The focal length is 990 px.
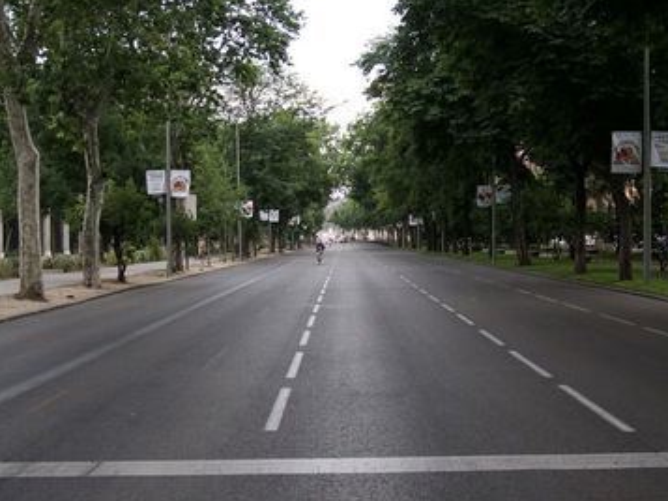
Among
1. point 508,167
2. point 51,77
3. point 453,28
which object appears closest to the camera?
point 51,77

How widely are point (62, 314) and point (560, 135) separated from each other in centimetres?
1816

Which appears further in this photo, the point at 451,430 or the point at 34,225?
the point at 34,225

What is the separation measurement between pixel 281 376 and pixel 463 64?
23.8m

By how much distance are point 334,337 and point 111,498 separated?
10.5 meters

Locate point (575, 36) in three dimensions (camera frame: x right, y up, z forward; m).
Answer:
(7.49, 6.64, 30.47)

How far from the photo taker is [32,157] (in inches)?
1042

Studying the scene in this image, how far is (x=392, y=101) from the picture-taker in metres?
44.2

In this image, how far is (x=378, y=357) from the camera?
46.2 feet

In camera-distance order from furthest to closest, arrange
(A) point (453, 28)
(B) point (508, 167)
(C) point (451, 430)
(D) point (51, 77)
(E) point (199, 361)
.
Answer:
(B) point (508, 167), (A) point (453, 28), (D) point (51, 77), (E) point (199, 361), (C) point (451, 430)

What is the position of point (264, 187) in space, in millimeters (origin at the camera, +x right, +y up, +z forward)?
(-5577, 5067, 79951)

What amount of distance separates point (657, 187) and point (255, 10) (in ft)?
63.5

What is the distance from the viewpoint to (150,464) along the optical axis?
756cm

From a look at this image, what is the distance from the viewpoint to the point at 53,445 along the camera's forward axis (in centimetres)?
834

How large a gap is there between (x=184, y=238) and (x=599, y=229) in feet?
76.7

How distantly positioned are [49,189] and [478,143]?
22710 millimetres

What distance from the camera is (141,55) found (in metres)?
28.6

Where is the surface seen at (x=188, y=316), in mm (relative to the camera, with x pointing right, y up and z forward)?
(-3214, -1463, 21893)

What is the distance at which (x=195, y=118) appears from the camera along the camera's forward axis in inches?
1508

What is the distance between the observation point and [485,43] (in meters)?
31.4

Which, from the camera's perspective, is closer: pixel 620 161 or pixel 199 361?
pixel 199 361

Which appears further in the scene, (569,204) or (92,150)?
(569,204)

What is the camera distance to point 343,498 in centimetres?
654
